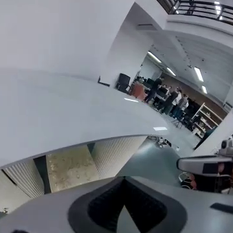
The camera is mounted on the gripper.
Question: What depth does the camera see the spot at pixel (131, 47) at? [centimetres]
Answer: The spot at pixel (131, 47) appears at a camera distance of 331.6 centimetres.

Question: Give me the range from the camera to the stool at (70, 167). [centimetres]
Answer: The stool at (70, 167) sits 43.5 centimetres from the camera.

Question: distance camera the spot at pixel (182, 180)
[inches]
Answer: The spot at pixel (182, 180) sits 44.1 inches from the camera.

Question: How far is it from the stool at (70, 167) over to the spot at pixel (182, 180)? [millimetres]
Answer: The segment joining the stool at (70, 167) and the spot at pixel (182, 180) has a length of 1598 millimetres.

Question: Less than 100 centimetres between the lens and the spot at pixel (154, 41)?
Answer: No.

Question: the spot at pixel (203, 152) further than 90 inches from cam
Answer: No.

